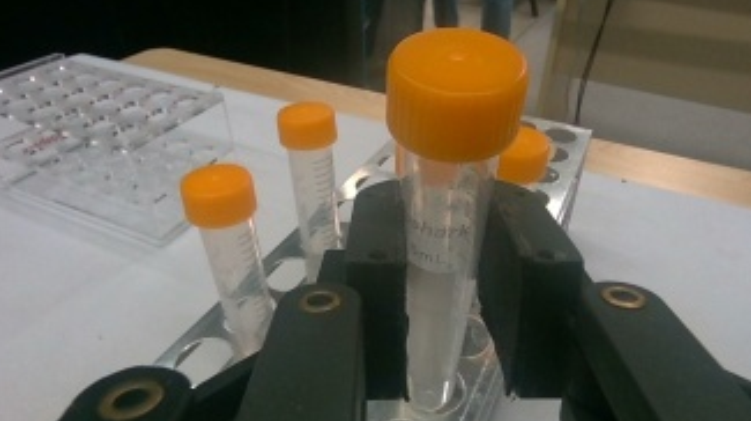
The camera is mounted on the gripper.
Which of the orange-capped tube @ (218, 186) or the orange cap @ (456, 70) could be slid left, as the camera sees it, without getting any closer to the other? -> the orange-capped tube
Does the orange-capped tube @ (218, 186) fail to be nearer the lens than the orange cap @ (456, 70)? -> yes
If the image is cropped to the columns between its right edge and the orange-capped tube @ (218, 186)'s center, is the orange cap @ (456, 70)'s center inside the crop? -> yes
